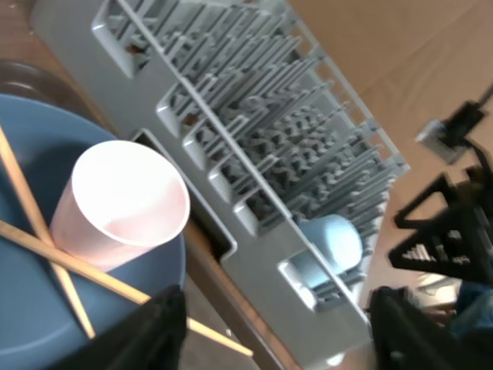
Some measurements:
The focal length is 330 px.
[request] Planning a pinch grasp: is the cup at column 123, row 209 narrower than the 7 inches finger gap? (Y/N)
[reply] Y
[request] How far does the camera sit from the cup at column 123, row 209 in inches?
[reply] 9.5 inches
